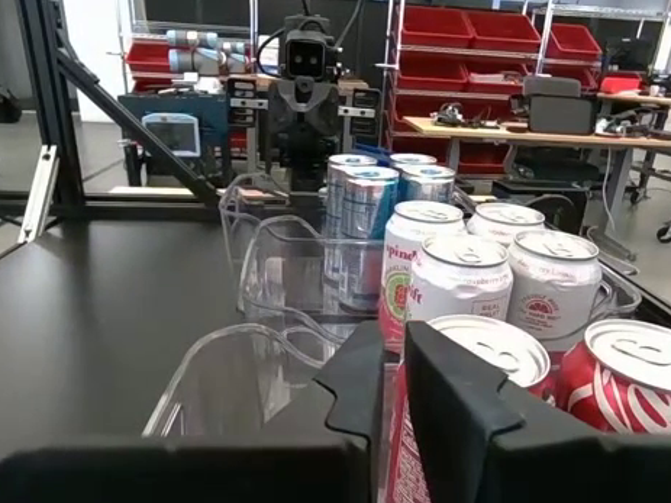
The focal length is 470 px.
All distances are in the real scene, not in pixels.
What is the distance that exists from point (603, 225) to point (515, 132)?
1199 millimetres

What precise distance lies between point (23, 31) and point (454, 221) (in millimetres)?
635

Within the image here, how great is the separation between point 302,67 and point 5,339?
0.407 metres

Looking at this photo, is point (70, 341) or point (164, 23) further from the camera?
point (164, 23)

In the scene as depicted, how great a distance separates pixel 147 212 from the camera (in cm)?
73.7

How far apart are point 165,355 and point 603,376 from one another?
0.330 metres

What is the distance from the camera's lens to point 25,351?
391 mm

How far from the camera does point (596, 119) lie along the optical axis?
294.8 cm

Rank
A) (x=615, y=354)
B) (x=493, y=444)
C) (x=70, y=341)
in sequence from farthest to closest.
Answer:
(x=70, y=341), (x=615, y=354), (x=493, y=444)

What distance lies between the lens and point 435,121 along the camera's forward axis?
10.648 ft

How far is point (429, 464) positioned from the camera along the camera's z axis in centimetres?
8.2

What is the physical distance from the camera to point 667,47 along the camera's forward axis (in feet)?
12.160

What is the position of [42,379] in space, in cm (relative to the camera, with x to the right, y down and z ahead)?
(-22.4, 9.8, 36.0)

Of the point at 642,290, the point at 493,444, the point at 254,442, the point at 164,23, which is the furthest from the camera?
the point at 164,23

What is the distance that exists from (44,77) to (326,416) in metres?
0.757

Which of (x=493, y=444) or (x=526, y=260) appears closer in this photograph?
(x=493, y=444)

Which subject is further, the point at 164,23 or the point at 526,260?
the point at 164,23

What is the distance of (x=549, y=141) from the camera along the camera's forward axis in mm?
2740

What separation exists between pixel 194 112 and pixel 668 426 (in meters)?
2.779

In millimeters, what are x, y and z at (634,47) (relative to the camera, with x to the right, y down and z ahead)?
(2242, -1534, 3479)

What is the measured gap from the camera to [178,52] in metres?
2.900

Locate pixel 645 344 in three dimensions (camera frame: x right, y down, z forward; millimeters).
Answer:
(134, 40, 199)

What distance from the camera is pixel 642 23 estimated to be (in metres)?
3.611
